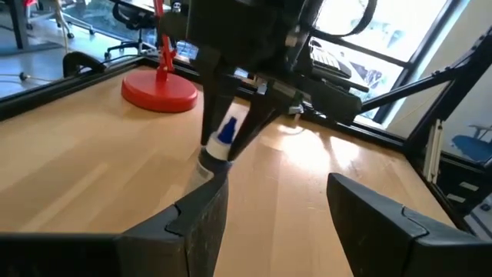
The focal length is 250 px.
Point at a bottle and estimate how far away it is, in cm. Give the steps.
Pixel: (212, 164)
Edge pixels: (201, 151), (231, 163)
Size in the image = √((231 − 201)² + (163 − 151)²) = 32 px
Real size ≈ 3.1 cm
Depth = focal length × real size / size in the image = 250 × 3.1 / 32 = 24.2 cm
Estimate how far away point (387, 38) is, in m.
2.946
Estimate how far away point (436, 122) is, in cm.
58.0
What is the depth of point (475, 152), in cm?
278.0
